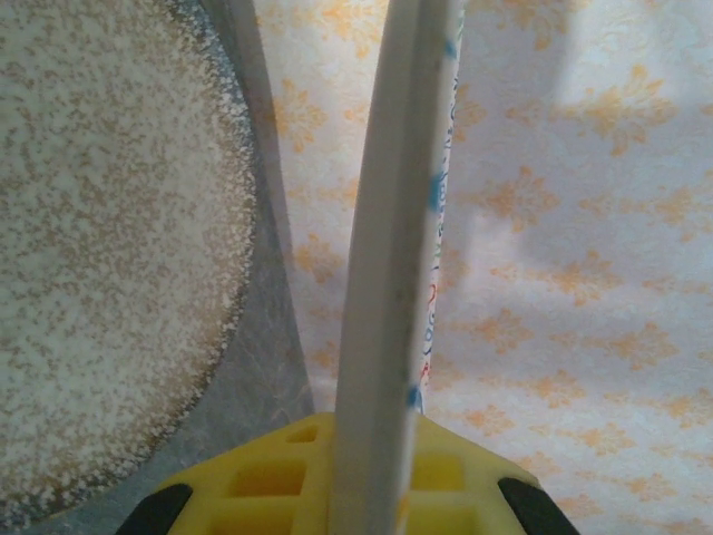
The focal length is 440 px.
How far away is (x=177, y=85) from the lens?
0.26 meters

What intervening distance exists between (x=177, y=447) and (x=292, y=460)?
0.907 feet

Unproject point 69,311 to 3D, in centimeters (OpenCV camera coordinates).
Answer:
(-13.1, 2.0, 20.3)

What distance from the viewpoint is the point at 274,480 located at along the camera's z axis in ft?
0.24

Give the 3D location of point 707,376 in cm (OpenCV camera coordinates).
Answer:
(32.9, 9.9, 40.0)

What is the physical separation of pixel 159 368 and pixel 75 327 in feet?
0.22

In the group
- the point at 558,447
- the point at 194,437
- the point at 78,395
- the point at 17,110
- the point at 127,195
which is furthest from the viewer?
the point at 558,447

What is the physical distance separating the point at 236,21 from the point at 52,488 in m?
0.32

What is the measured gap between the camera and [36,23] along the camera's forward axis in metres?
0.18

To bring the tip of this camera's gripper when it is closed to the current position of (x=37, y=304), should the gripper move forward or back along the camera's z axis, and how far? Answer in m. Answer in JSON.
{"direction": "forward", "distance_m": 0.094}

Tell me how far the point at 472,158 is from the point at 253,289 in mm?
217

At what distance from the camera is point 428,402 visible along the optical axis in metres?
0.52

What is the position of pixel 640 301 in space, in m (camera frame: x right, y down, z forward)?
(0.250, 0.028, 0.376)

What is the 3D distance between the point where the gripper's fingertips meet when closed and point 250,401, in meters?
0.34

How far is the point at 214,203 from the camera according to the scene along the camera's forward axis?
306 mm

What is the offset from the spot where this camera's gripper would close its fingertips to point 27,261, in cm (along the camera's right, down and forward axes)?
(-13.7, -3.8, 8.9)

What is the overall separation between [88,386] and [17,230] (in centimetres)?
8.2

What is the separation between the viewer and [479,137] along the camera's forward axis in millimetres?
334

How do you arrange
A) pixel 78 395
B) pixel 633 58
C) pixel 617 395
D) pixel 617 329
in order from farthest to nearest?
pixel 617 395
pixel 617 329
pixel 633 58
pixel 78 395

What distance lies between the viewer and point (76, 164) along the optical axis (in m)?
0.20

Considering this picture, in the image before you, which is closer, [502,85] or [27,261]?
[27,261]

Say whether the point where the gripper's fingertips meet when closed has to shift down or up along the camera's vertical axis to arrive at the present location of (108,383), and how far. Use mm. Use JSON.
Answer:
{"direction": "down", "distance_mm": 25}

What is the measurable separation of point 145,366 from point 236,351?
0.410 feet

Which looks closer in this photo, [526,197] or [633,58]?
[633,58]

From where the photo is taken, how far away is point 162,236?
26.0cm

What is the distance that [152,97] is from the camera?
24.1 cm

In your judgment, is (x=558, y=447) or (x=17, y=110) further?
(x=558, y=447)
